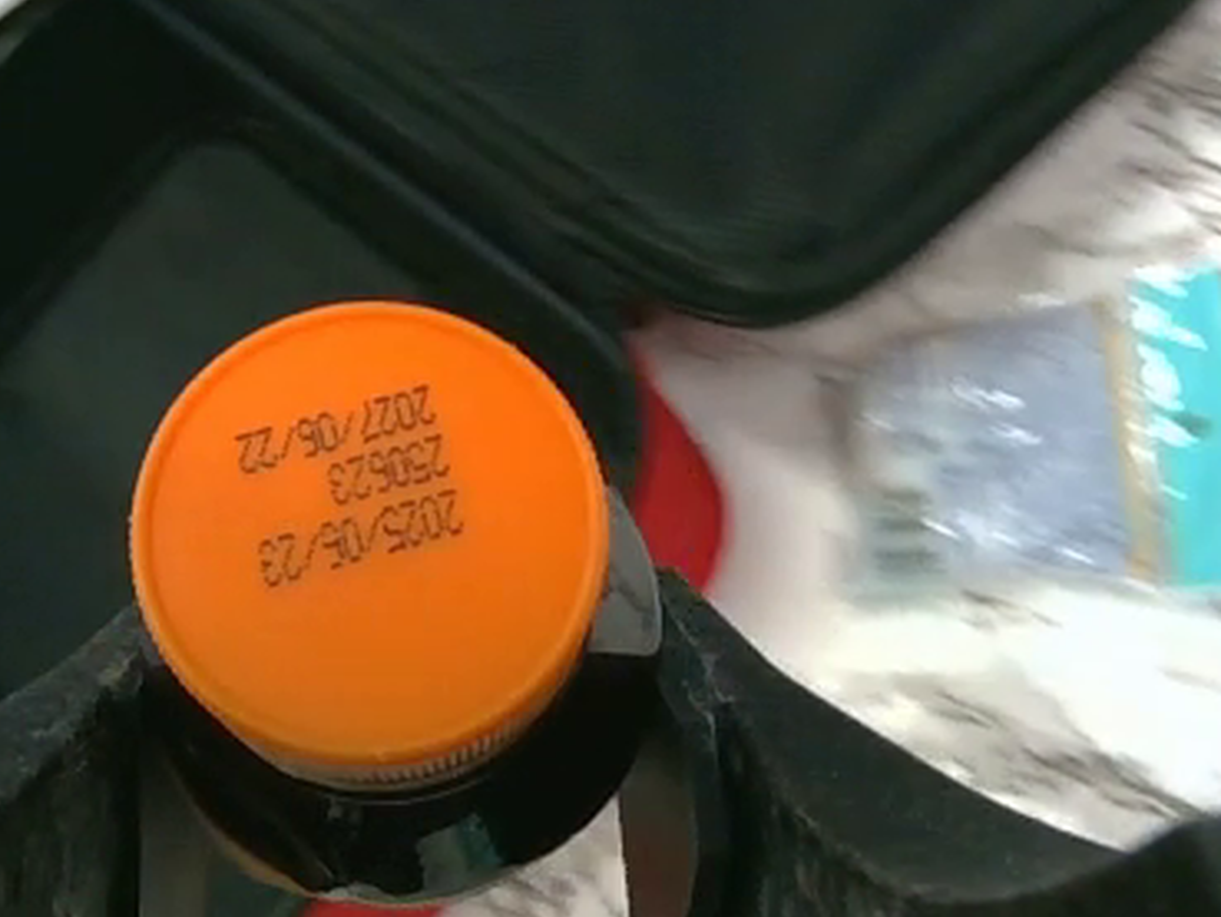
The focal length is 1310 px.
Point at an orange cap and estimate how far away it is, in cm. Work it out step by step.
Position in the image: (368, 504)
Endpoints: (205, 708), (542, 371)
Size in pixels = sqrt((542 - 205)**2 + (708 - 371)**2) = 477 px
Actual size ~ 3.3 cm
Depth = focal length * actual size / size in pixels = 1310 * 3.3 / 477 = 9.1 cm
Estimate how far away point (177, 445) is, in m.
0.09
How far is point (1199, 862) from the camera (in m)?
0.04
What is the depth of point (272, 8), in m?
0.33
